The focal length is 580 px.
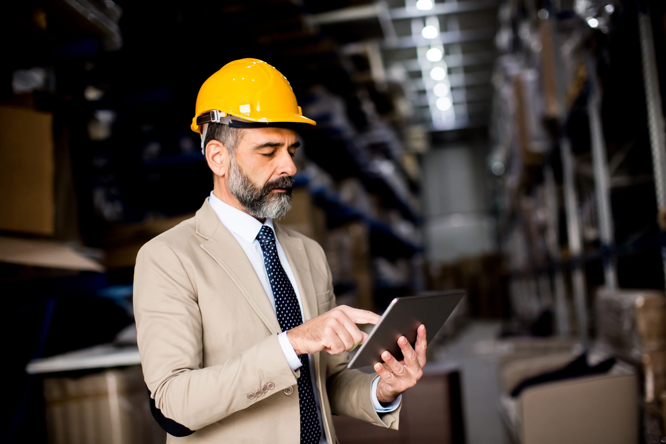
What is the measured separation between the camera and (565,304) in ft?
22.2

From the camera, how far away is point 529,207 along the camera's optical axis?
8.34m

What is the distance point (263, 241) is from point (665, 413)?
1876mm

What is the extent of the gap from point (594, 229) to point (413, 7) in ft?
21.9

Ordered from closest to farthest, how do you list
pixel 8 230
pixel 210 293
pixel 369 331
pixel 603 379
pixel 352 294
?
pixel 210 293 → pixel 8 230 → pixel 603 379 → pixel 369 331 → pixel 352 294

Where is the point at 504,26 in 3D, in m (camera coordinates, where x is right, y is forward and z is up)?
(2.84, 9.59, 3.23)

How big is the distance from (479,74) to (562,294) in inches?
353

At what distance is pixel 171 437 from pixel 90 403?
1.18 meters

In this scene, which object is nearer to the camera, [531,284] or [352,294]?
[352,294]

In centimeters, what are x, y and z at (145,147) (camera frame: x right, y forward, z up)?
(-142, 441, 57)

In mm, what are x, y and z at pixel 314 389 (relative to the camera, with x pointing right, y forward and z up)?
(-53, 1650, -476)

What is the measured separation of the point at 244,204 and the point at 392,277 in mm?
7632

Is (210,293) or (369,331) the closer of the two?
(210,293)

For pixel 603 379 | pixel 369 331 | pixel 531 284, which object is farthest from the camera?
pixel 531 284

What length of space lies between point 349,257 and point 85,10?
4364mm

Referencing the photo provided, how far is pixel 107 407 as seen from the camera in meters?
2.50

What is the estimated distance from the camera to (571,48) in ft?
16.5

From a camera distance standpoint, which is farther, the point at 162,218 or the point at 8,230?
the point at 162,218

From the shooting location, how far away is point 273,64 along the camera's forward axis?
16.7 feet

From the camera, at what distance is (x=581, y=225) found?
6.25 metres

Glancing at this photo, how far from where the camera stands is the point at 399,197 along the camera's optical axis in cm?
1114

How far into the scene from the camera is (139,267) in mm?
1487

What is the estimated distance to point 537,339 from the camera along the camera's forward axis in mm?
5754
